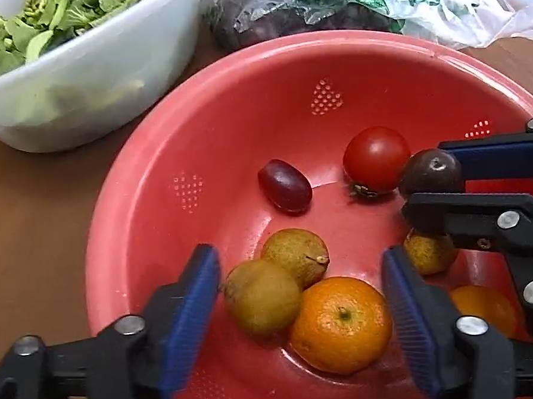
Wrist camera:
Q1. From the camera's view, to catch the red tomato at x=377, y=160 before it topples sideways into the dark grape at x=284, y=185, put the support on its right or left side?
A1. Left

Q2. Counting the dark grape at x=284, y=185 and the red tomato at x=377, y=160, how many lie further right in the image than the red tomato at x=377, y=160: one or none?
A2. None

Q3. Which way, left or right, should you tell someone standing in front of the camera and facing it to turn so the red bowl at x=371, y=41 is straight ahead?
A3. Left

